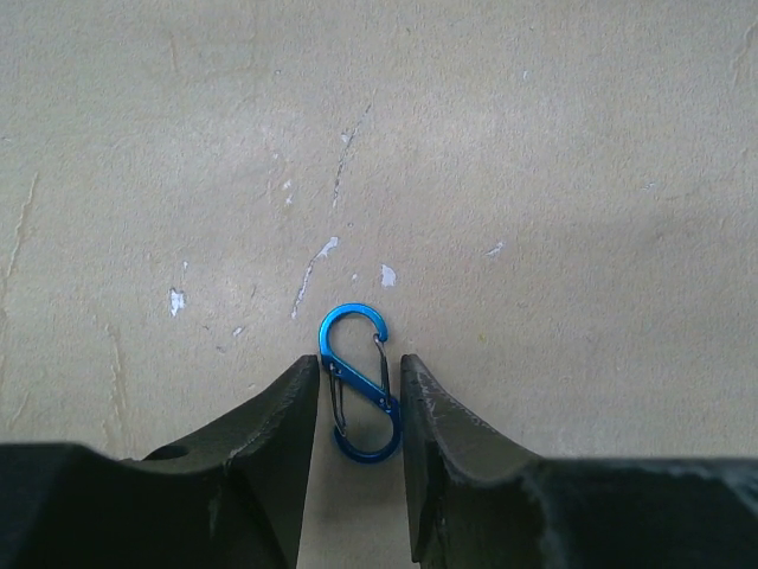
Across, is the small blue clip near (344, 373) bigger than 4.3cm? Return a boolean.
false
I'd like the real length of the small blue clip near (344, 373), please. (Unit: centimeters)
about 5.3cm
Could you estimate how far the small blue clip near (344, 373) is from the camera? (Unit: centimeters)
about 14.9cm
